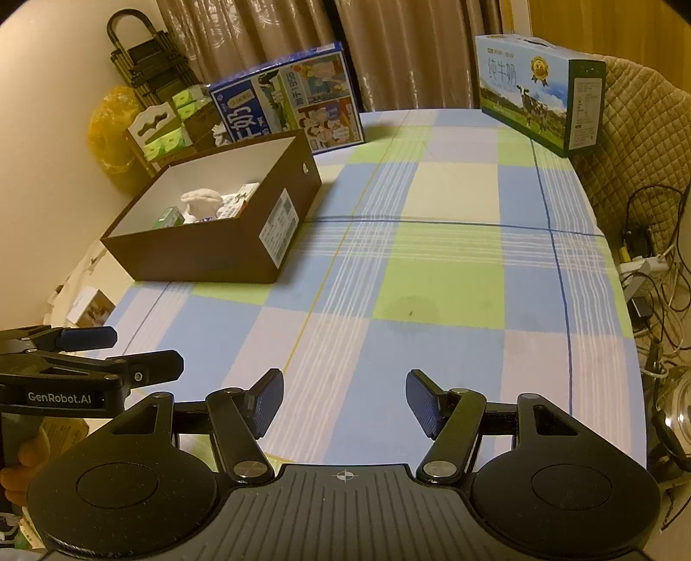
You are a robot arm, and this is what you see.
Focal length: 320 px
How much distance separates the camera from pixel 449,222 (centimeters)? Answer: Close to 43.7 cm.
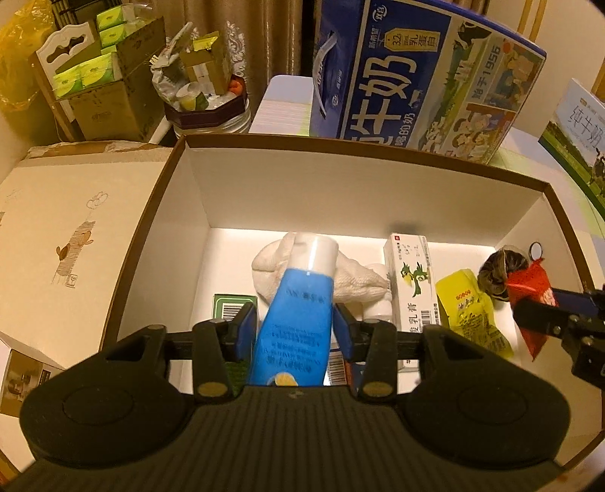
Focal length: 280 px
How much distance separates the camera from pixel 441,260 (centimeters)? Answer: Close to 27.5 cm.
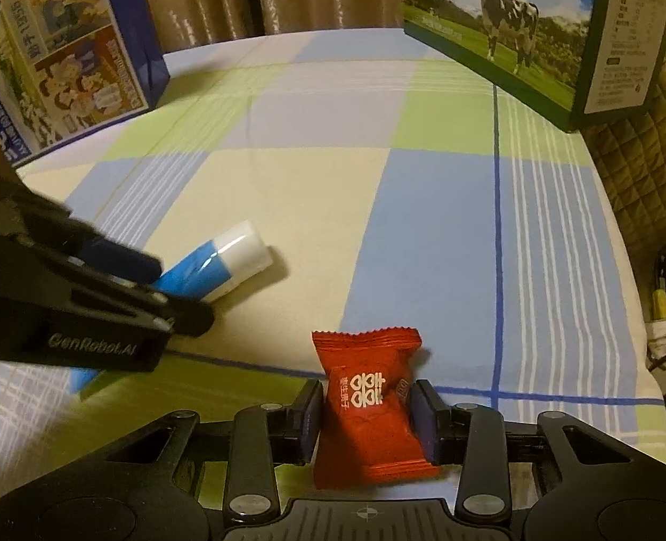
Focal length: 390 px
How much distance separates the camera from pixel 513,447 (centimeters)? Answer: Close to 7.9 cm.
